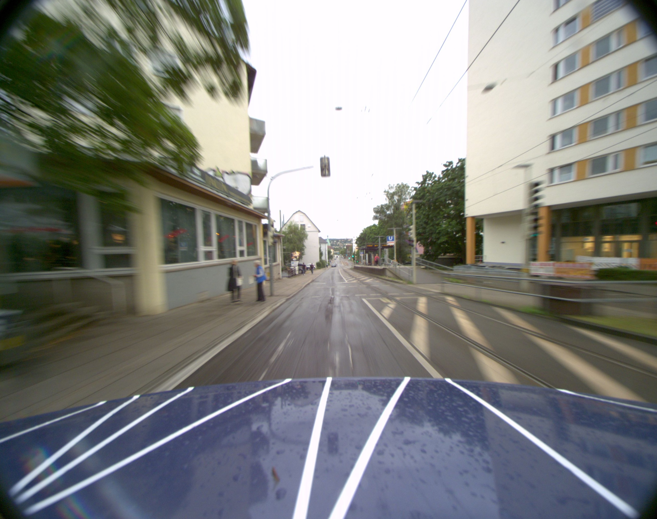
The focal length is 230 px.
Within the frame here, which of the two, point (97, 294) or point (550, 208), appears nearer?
point (97, 294)

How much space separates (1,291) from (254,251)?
1325 cm

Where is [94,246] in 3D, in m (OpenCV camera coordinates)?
(-6.36, -0.43, 6.24)

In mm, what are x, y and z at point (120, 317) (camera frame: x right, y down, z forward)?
(-5631, 1488, 6190)

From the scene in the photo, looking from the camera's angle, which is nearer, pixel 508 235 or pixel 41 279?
pixel 41 279

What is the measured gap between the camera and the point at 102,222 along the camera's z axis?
20.8ft

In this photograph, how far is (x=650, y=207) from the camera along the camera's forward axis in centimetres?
1627

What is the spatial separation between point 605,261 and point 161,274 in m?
27.1

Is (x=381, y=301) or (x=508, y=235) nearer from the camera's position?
(x=381, y=301)

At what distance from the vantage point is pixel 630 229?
55.7 feet

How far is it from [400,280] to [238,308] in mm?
12123

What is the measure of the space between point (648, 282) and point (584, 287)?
6.62ft

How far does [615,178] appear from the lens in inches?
612

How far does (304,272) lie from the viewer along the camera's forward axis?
31.6 m

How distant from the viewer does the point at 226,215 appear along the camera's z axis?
11.3 metres

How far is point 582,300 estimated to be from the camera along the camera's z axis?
519 cm

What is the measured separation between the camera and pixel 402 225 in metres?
47.9

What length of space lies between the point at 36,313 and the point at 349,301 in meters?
9.12

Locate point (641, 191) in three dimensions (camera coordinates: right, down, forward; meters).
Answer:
(19.72, -4.42, 14.57)

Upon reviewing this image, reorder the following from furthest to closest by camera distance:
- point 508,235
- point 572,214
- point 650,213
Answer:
point 508,235, point 572,214, point 650,213

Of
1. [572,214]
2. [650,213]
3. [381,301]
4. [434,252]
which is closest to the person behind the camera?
[381,301]

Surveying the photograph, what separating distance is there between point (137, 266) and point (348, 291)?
9986 millimetres

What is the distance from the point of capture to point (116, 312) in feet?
19.9
